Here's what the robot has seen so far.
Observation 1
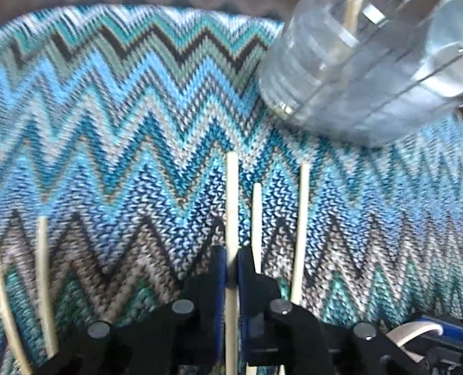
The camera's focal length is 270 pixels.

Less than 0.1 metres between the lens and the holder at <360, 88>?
nope
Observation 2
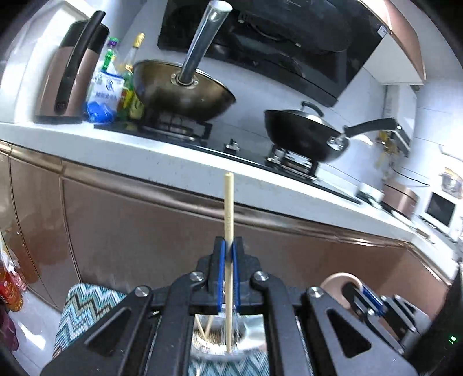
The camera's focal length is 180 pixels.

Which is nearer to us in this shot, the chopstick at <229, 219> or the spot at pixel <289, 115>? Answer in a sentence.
The chopstick at <229, 219> is the nearer one.
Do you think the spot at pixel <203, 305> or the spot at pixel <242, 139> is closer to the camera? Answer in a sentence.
The nearer one is the spot at pixel <203, 305>.
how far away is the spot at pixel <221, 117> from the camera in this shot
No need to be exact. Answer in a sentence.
That's 0.75 metres.
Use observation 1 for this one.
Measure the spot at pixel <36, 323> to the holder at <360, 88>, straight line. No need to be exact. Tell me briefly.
About 0.23 metres.
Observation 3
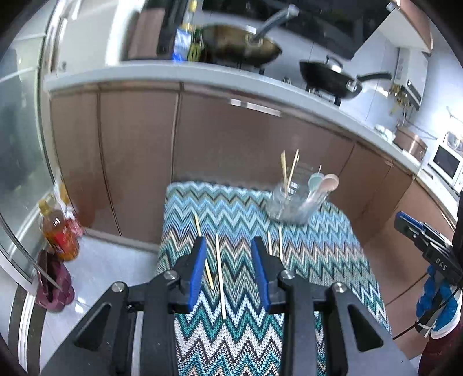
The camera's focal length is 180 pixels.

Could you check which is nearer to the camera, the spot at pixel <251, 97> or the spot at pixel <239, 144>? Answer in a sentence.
The nearer one is the spot at pixel <251, 97>.
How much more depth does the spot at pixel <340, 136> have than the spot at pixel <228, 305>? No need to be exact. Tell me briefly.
0.19 metres more distance.
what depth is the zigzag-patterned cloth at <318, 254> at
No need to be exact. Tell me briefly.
Maybe 0.41 metres.
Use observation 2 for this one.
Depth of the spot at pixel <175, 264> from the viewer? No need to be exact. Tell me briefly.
Close to 0.30 metres.
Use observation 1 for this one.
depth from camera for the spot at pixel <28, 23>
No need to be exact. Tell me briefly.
Roughly 0.16 metres.
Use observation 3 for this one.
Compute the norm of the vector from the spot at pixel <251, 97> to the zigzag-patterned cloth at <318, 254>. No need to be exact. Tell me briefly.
Roughly 0.44 metres.
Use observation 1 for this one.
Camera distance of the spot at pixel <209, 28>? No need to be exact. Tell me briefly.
Somewhere near 0.21 metres.
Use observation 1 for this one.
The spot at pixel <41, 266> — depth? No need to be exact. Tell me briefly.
Roughly 0.12 metres from the viewpoint.
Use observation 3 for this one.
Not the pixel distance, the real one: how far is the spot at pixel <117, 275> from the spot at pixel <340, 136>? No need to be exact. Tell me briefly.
Somewhere around 1.07 metres.
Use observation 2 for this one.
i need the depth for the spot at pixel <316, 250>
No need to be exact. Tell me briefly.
Somewhere near 0.34 metres.
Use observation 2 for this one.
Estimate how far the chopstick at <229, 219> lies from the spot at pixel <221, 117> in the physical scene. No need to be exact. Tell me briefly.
Best guess: 0.73 metres.
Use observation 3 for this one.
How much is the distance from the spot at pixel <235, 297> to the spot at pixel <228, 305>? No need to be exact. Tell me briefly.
Just about 0.02 metres.
